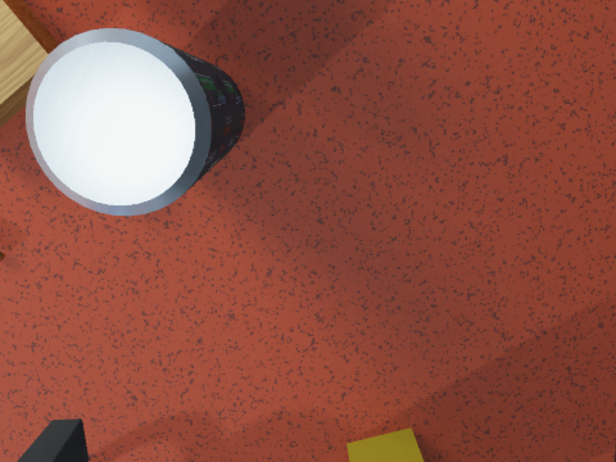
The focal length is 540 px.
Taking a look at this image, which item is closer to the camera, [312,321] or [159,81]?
[159,81]

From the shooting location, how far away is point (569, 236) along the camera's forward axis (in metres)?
0.303

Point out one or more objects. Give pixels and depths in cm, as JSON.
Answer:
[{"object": "can", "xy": [130, 119], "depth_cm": 14.9}]

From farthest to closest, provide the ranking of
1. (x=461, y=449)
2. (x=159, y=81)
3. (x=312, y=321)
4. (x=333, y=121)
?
(x=461, y=449)
(x=312, y=321)
(x=333, y=121)
(x=159, y=81)

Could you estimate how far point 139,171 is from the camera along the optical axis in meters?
0.153

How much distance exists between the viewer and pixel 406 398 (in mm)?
324

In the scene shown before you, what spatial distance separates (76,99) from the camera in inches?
5.81

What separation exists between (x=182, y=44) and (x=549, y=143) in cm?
19.9

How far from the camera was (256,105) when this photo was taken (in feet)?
0.919

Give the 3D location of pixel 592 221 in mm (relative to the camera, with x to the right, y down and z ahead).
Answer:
(157, -5, 302)

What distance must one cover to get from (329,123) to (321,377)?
14.7 centimetres

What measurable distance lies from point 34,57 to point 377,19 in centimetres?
16.5

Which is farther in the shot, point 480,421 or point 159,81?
point 480,421

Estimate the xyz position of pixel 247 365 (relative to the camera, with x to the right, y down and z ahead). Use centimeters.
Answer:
(-3.6, 7.9, 31.5)

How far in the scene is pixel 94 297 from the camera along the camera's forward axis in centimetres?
30.2

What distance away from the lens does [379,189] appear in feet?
0.961

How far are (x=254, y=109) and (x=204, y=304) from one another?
112 mm

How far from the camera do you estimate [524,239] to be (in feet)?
0.993
